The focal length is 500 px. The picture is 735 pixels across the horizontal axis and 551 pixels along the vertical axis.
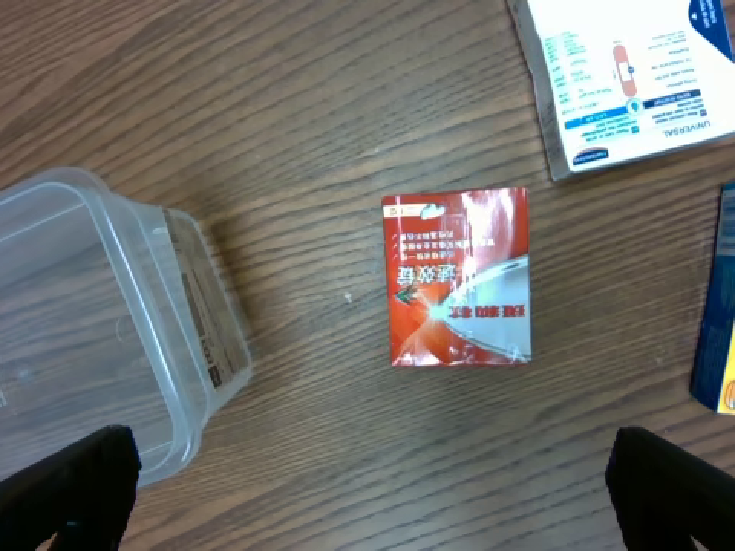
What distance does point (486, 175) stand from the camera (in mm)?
268

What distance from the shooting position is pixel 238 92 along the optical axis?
0.285 m

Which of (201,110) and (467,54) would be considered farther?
(201,110)

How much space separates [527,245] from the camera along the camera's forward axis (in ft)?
0.784

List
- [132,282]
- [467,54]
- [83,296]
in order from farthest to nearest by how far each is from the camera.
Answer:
[83,296], [467,54], [132,282]

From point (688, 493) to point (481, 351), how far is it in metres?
0.176

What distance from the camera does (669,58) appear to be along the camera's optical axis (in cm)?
21.8

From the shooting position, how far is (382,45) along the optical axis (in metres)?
0.271

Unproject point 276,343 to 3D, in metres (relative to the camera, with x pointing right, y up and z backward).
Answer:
(-0.054, -0.040, -0.293)

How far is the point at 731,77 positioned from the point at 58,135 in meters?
0.360

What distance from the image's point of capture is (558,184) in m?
0.263

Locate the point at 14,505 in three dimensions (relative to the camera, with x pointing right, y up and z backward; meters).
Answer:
(-0.047, -0.031, -0.065)

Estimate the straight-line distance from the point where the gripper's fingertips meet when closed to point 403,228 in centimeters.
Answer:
16.2

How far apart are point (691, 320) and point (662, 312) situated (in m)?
0.015

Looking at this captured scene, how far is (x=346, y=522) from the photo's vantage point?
29.5cm

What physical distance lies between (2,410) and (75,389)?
5.7 cm

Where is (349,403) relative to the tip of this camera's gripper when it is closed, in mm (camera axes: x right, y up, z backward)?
(-10, -40, -195)

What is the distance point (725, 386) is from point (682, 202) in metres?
0.093

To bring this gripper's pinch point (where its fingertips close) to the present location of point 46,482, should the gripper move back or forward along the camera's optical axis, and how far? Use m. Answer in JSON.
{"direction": "back", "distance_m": 0.024}

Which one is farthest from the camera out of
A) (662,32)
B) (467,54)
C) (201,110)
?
(201,110)

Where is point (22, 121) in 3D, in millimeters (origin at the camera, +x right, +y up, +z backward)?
(-215, 96, -306)

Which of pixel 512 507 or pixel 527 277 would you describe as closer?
pixel 527 277

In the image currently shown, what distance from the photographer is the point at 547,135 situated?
0.250 m

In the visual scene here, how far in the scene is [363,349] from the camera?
0.937 ft

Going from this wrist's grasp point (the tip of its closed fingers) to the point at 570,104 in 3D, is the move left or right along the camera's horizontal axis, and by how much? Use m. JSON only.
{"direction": "right", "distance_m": 0.092}

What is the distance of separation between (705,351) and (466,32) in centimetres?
20.7

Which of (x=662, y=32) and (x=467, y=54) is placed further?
(x=467, y=54)
